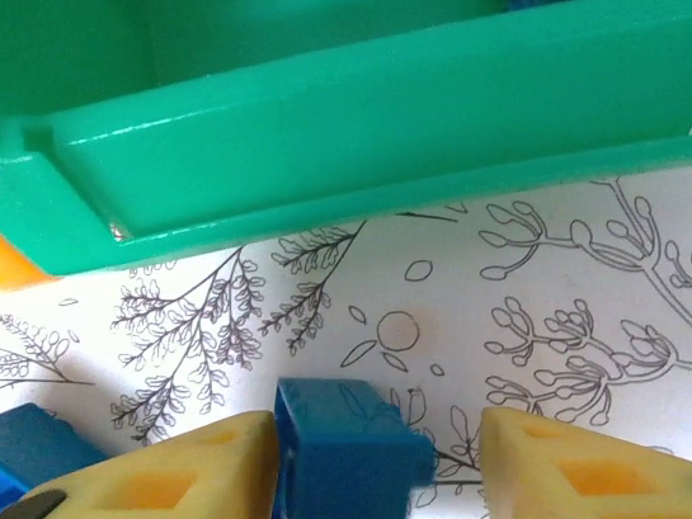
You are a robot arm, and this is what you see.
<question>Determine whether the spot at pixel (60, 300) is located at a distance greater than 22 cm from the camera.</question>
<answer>Nope</answer>
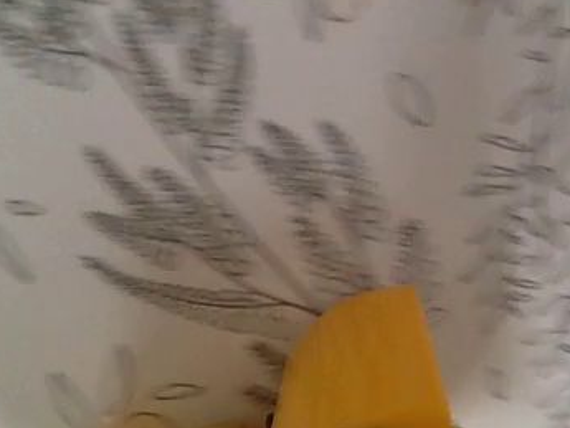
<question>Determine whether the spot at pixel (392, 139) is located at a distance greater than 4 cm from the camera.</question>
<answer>Yep</answer>
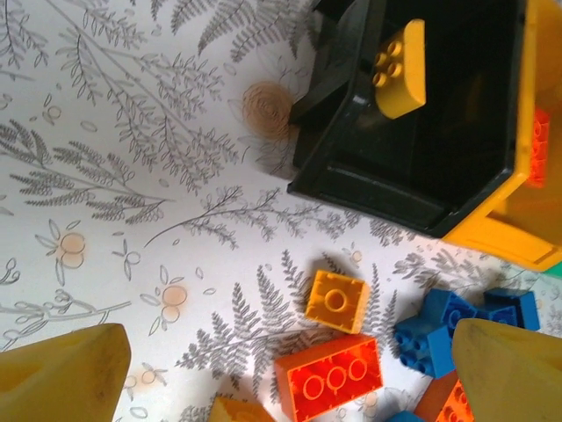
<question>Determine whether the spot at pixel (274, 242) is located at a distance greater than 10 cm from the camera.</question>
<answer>Yep</answer>
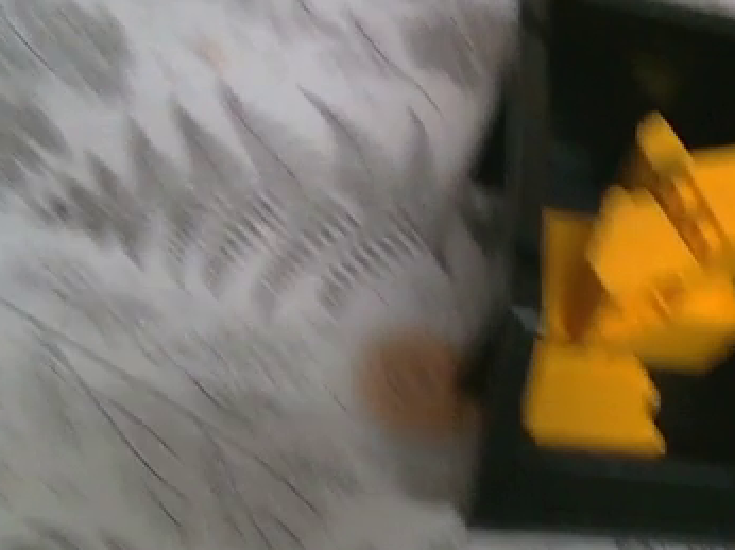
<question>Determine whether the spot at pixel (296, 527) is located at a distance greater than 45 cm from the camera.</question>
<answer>Nope</answer>
